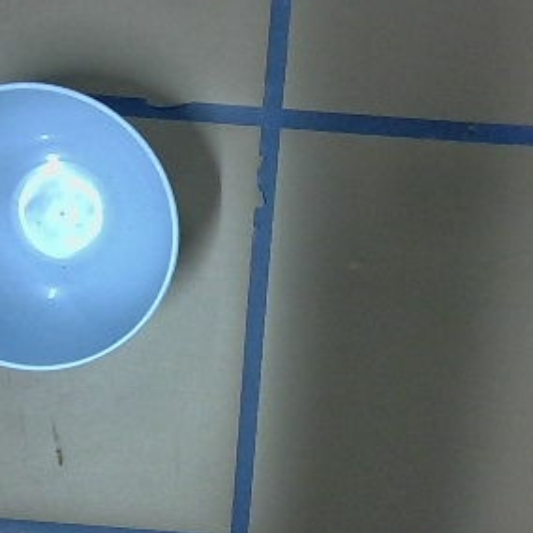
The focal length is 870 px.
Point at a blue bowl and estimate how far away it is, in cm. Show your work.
Position in the image: (36, 233)
Edges: (32, 83), (32, 368)
Size in the image = 368 - 83 = 285 px
Real size: about 13.4 cm
Distance from the camera = focal length * real size / size in the image = 870 * 13.4 / 285 = 40.9 cm
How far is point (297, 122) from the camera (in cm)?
44.4
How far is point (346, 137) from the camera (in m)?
0.44
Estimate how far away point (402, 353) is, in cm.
46.6
